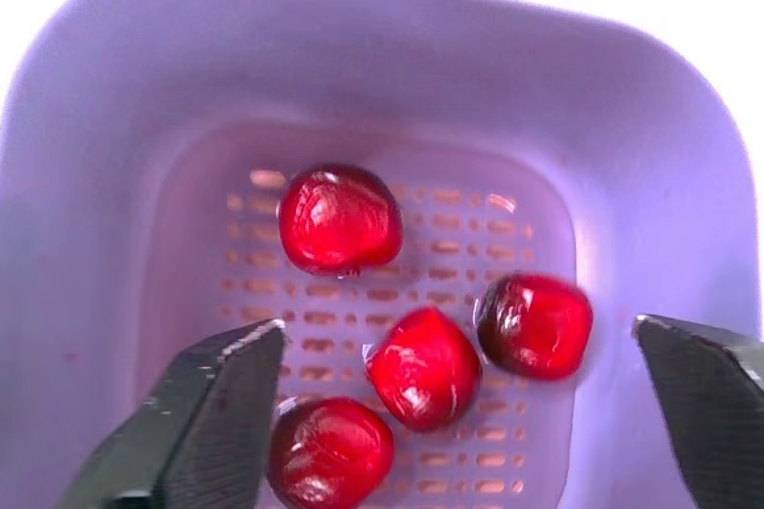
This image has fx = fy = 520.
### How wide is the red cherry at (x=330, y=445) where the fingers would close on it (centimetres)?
3.1

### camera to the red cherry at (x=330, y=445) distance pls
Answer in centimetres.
12.9

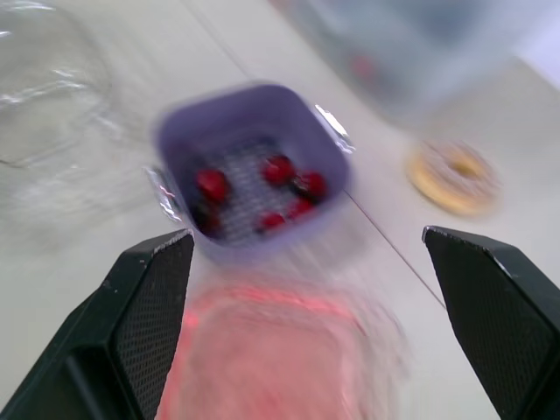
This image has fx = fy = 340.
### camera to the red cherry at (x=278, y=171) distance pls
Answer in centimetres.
32.5

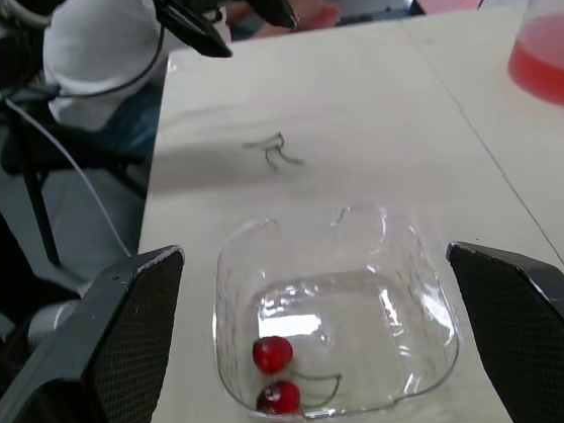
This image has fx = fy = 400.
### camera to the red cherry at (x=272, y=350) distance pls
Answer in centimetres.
29.1

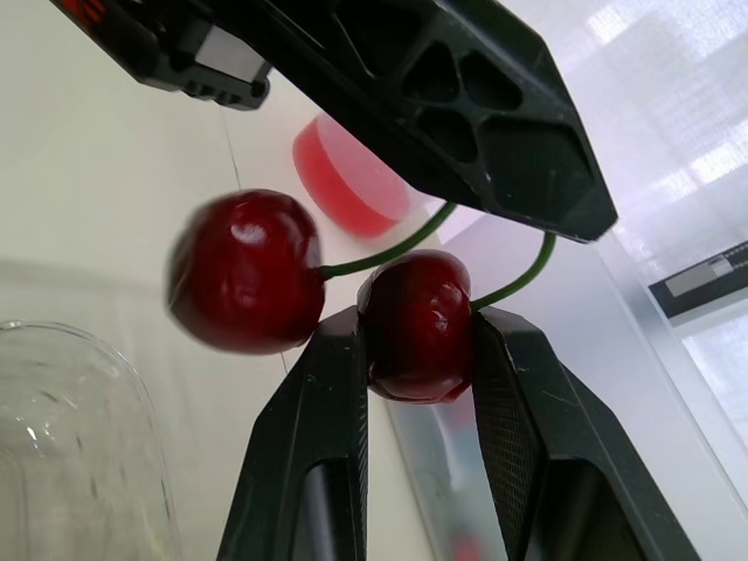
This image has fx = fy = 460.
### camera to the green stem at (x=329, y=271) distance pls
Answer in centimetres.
9.7

